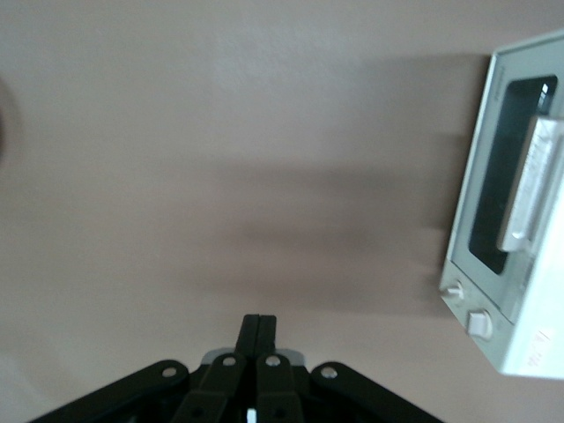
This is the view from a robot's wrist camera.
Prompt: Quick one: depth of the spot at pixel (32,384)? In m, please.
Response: 0.650 m

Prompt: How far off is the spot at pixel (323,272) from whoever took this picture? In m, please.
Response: 0.568 m

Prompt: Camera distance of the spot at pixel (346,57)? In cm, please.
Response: 47.0 cm

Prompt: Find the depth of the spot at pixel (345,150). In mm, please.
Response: 507 mm

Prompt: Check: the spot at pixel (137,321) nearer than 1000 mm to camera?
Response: yes

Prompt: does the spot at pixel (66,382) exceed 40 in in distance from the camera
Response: no

